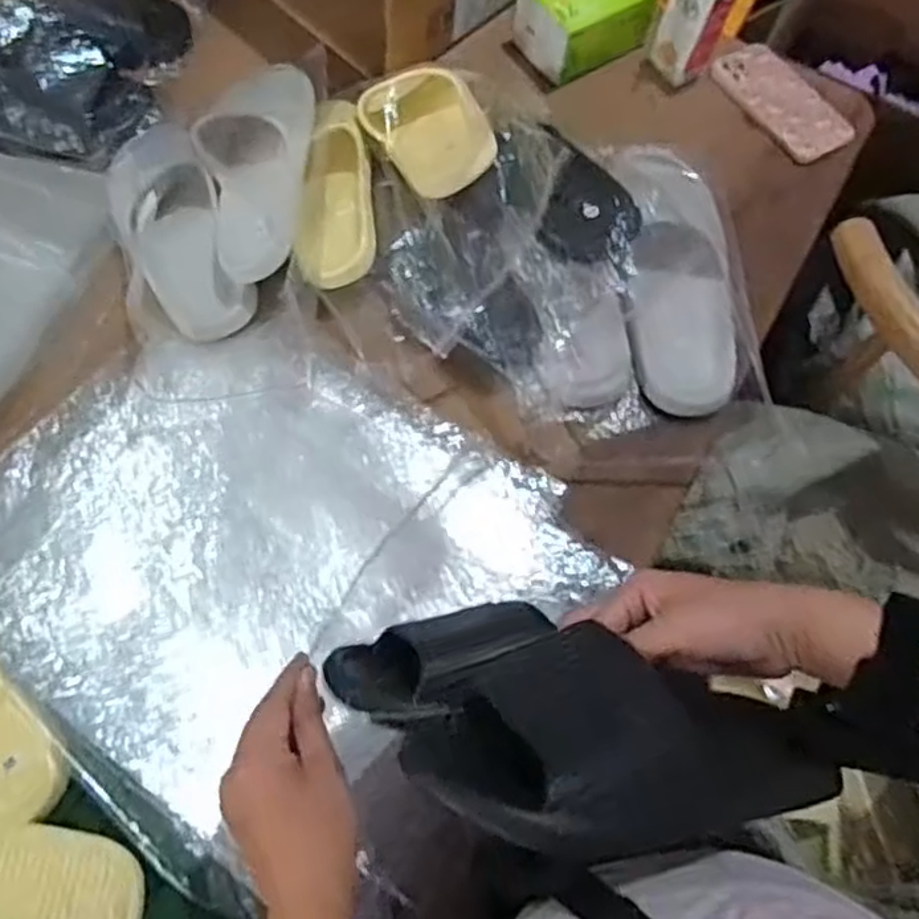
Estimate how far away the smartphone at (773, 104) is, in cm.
91.3
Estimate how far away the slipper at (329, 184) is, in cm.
80.4
